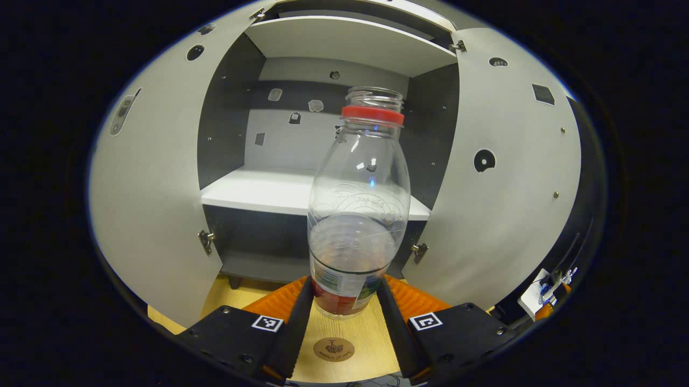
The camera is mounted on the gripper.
am i right that the white shelf near (258, 191) is further from camera than the bottle near (359, 215)
Format: JSON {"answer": true}
how far is it the open cabinet near (287, 188) to the white shelf near (258, 191)
(Unit: cm) Format: JSON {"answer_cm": 6.4}
If I'm looking through this camera, how far away is the open cabinet near (287, 188) (cm)? Format: JSON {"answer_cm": 34.8}
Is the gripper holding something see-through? Yes, it is
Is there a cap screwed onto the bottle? No, it has no cap
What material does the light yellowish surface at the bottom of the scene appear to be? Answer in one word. Wood
